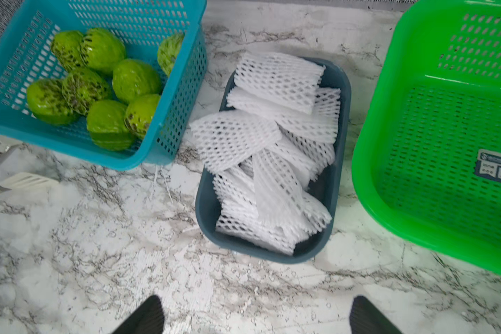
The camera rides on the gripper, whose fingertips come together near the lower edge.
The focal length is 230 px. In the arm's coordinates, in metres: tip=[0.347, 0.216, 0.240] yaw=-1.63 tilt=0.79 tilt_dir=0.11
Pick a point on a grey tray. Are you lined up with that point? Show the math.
Grey tray: at (333, 182)
Going straight down, the gripper lands at: (290, 276)
Error right in the picture: about 0.056 m
Error up in the picture: about 0.098 m
Picture right, in the arm's axes = (cos(yaw), sin(yaw)) = (cos(-1.63), sin(-1.63)) = (-0.059, -0.998)
Picture up, in the arm's axes = (-sin(yaw), cos(yaw)) = (0.998, -0.059)
Move = error right * picture right + error up * picture up = 0.056 * (-0.059, -0.998) + 0.098 * (0.998, -0.059) = (0.095, -0.062) m
Target = tip + move = (0.347, 0.216) + (0.095, -0.062) = (0.442, 0.154) m
Length of the move = sqrt(0.095^2 + (-0.062)^2) = 0.113 m
Lined up (within 0.02 m)? 0.113 >= 0.02, so no
